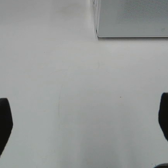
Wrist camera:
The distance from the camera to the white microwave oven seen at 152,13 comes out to 19.1 inches.
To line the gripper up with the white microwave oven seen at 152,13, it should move 6.8 inches right and 1.4 inches up.
